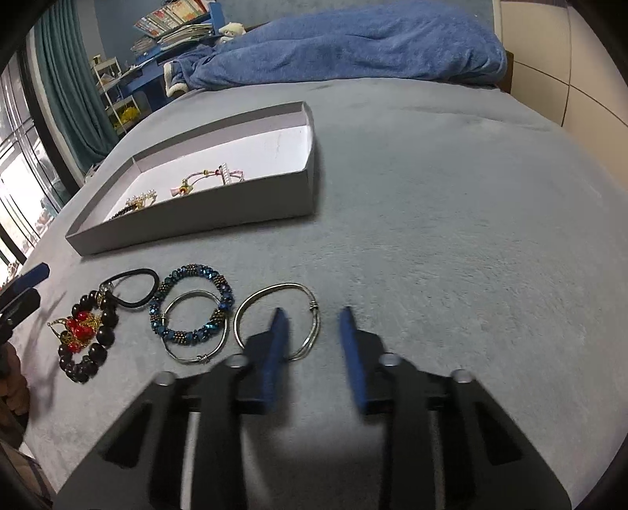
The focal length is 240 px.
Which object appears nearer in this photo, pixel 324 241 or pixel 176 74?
pixel 324 241

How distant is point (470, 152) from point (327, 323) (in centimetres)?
25.3

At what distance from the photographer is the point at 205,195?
15.1 cm

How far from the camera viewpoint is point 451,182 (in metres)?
0.18

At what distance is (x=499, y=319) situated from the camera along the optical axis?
0.10m

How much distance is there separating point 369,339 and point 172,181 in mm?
284

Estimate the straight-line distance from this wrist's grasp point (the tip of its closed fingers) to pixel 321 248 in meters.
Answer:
0.05

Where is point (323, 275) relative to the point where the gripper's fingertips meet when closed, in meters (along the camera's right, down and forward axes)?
(0.006, -0.026, 0.008)

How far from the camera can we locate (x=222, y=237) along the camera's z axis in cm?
17.2

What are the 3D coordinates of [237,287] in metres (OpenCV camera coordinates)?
(-0.044, 0.019, 0.141)

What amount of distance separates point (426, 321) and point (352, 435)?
0.215 feet

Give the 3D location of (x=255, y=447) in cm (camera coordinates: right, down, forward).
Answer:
(-2.5, 8.4, 8.0)

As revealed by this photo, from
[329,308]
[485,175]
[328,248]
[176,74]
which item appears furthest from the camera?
[176,74]

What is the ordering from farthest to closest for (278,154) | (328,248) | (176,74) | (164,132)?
1. (176,74)
2. (164,132)
3. (278,154)
4. (328,248)

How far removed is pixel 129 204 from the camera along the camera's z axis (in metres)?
0.24

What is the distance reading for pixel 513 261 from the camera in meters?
0.12

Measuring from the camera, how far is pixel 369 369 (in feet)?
0.25

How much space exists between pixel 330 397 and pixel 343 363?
18 mm

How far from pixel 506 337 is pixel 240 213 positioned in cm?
18.7

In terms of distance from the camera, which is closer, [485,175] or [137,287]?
[137,287]

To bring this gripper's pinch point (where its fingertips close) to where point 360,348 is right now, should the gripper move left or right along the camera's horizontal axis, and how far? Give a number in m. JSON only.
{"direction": "right", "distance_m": 0.018}

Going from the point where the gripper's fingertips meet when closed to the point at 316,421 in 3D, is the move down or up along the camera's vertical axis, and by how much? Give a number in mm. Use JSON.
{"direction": "down", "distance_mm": 35}

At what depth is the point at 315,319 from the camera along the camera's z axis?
11.9cm

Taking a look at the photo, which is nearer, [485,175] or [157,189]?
[485,175]

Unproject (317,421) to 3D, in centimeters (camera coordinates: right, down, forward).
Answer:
(0.3, 7.1, 8.6)

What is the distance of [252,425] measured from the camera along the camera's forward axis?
3.44 inches

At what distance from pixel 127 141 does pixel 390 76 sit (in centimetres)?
87.9
